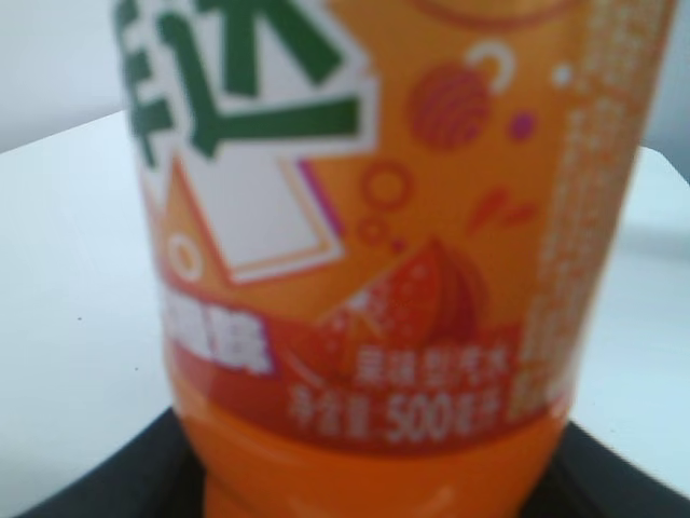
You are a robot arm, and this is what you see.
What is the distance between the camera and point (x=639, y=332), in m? 0.354m
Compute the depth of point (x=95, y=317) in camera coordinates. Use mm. 341mm
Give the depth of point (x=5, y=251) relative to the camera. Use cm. 39.5cm
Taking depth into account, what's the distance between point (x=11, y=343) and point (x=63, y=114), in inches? 14.7in
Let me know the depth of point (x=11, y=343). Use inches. 12.5in
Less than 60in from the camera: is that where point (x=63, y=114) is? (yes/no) yes
